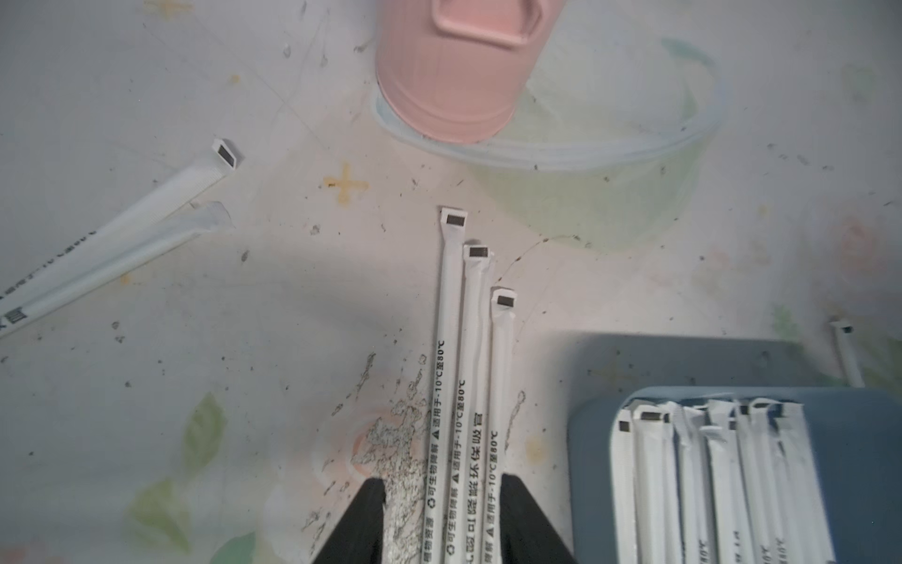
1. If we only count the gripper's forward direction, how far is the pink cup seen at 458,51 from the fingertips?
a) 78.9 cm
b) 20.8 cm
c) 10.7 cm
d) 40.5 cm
c) 10.7 cm
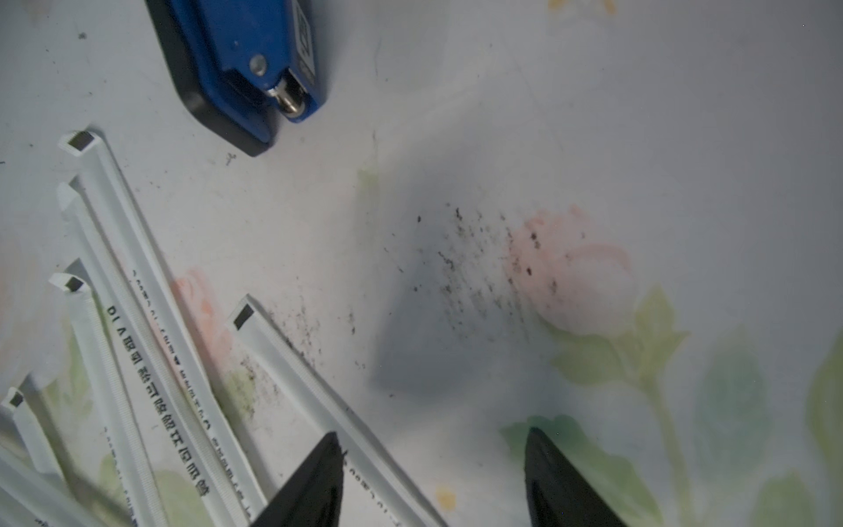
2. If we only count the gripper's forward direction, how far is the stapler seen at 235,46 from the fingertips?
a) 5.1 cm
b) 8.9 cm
a) 5.1 cm
